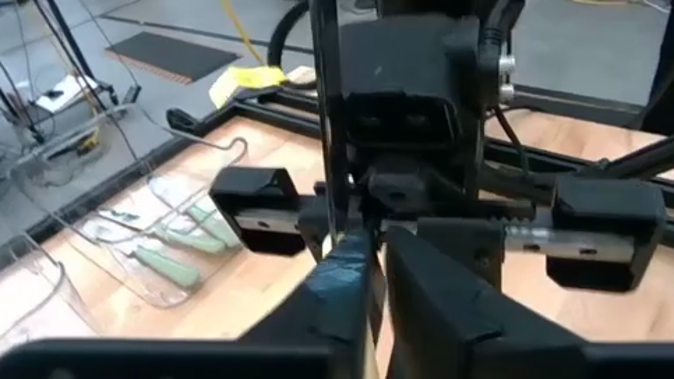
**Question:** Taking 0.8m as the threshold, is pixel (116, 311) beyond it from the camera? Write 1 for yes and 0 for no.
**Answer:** 0

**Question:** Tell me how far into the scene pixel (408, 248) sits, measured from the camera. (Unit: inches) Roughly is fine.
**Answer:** Roughly 4in from the viewpoint.

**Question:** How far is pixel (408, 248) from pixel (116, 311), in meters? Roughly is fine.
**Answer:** Best guess: 0.45m.

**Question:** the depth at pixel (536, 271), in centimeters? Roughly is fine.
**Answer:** Roughly 42cm.

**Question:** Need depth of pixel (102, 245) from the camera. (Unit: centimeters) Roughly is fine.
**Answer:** It's about 54cm away.

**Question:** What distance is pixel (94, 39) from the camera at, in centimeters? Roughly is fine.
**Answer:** Its depth is about 388cm.

